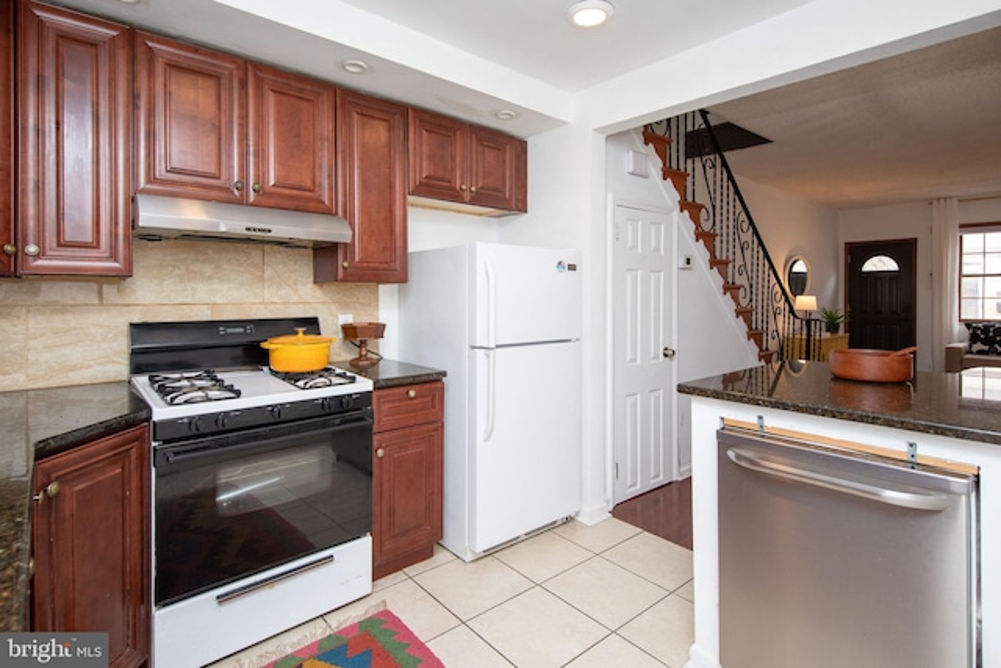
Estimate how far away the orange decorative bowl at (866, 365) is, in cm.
186.6
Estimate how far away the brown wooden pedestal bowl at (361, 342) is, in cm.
274.8
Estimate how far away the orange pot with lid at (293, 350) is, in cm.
243.9
